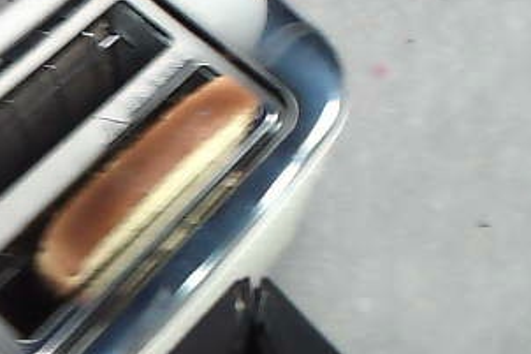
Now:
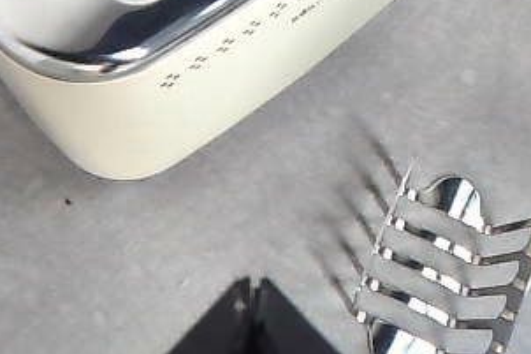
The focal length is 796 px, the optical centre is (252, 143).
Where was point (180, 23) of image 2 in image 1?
out of view
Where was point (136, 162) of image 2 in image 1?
out of view
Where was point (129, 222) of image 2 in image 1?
out of view
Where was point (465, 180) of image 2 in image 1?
out of view
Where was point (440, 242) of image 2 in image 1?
out of view
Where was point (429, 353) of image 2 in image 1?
out of view
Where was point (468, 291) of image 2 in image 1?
out of view
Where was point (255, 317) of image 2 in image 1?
on the gripper
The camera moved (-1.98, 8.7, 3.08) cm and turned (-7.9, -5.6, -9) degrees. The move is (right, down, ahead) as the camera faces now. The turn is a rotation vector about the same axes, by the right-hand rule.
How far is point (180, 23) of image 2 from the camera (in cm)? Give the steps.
Match in image 1: out of view, so can't triangulate
Estimated depth ≈ 28.5 cm
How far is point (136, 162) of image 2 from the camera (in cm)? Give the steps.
Match in image 1: out of view, so can't triangulate
Estimated depth ≈ 40.8 cm
